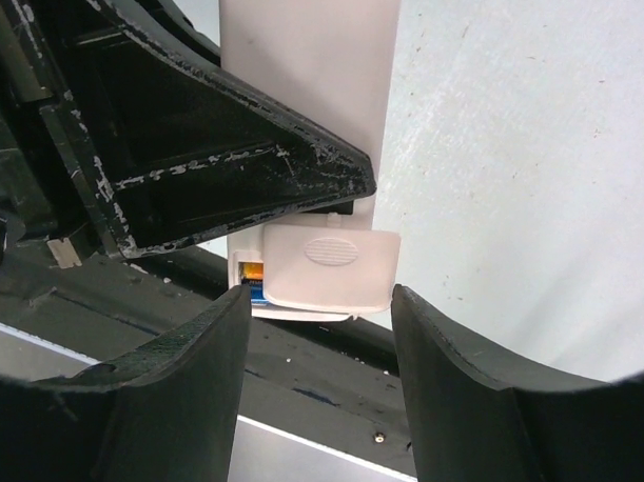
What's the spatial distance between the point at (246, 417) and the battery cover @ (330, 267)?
about 320 millimeters
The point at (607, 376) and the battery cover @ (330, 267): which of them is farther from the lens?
the point at (607, 376)
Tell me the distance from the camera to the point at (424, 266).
about 329 millimeters
